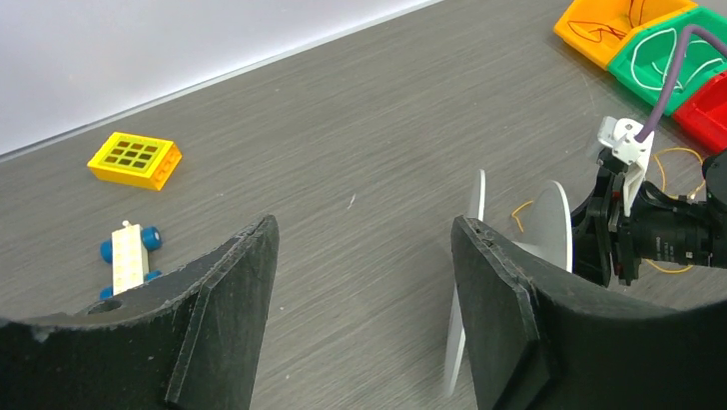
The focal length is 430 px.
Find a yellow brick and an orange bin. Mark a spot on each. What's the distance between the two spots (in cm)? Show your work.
Yellow brick: at (134, 160), depth ≈ 57.7 cm
Orange bin: at (627, 5), depth ≈ 76.2 cm
Gap across the image ≈ 82.3 cm
Depth gap = 76.2 − 57.7 = 18.5 cm
Straight-line distance = √(gap across the image² + depth gap²) = √(82.3² + 18.5²) = 84.4 cm
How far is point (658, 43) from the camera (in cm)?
66.4
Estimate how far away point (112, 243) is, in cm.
50.4
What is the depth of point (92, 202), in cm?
57.6
